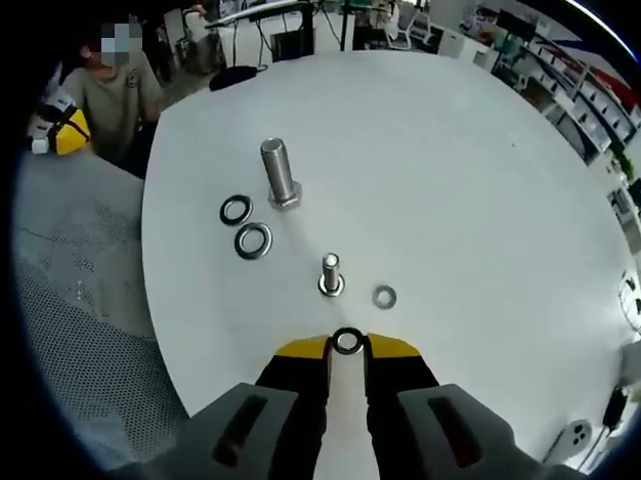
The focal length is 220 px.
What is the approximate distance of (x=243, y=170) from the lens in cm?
22.6

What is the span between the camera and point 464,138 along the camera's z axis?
0.25m

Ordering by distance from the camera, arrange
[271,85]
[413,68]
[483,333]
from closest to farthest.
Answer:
[483,333], [271,85], [413,68]

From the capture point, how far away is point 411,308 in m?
0.15

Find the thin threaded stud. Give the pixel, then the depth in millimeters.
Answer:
[331, 272], 124 millimeters

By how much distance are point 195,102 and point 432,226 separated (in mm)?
493

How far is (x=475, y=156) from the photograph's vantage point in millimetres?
231

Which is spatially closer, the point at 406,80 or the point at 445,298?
the point at 445,298

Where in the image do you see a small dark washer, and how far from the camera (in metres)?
(348, 340), 0.148 metres

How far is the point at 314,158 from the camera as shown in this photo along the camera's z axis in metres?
0.23

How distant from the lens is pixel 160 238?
0.637ft

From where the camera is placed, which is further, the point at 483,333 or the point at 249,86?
the point at 249,86

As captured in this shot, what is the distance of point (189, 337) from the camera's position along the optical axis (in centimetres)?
15.1

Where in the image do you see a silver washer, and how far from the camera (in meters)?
[384,297], 0.160 meters

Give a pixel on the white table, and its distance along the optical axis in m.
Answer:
[486,178], 0.212 m

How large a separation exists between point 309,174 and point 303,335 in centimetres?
15.4

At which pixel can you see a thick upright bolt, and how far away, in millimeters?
(280, 177), 166 millimeters

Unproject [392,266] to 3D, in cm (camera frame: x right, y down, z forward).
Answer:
(5.9, 2.2, 17.1)

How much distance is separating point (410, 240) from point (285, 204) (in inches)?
4.56

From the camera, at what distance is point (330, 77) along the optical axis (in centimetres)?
33.3

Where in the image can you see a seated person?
(114, 88)

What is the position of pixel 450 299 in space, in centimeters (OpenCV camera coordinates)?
(10.9, 5.1, 15.5)
